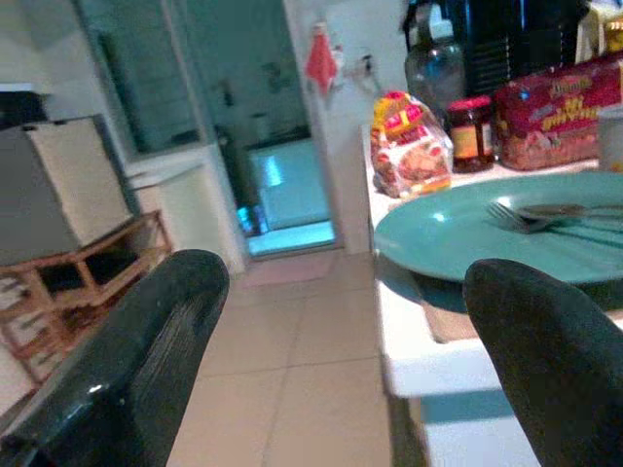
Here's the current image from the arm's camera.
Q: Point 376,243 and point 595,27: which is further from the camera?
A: point 595,27
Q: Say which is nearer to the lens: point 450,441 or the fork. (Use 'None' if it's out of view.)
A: point 450,441
